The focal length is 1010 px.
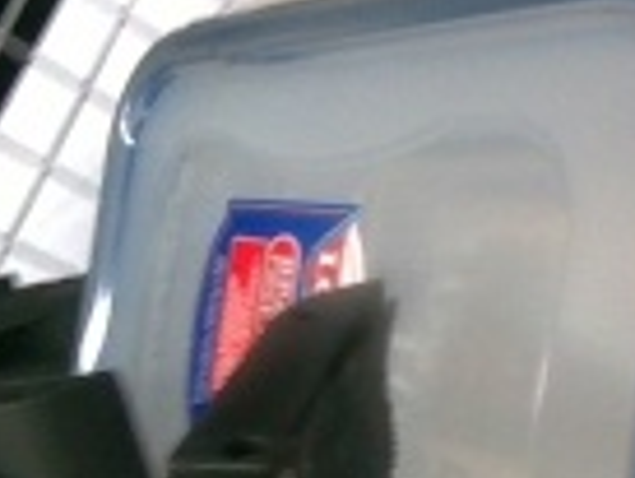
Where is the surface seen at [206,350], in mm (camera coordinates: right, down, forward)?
(-14, 15, 138)

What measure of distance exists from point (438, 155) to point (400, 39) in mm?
19

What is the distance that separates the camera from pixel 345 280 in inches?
4.24

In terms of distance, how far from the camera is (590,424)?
0.253 ft

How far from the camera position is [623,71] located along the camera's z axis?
81 millimetres

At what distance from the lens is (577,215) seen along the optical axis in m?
0.08

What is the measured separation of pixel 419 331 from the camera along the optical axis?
0.10 metres

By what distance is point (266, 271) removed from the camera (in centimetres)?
12.6

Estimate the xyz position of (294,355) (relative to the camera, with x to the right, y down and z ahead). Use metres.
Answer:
(-0.002, 0.010, 0.084)

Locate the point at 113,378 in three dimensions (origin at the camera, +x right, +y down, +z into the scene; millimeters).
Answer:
(-25, 18, 139)

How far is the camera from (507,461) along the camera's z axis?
8.4 cm

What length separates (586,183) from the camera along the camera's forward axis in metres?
0.08

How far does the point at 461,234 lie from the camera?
93 millimetres

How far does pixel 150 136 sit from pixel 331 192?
0.211 ft

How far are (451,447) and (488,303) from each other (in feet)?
0.04
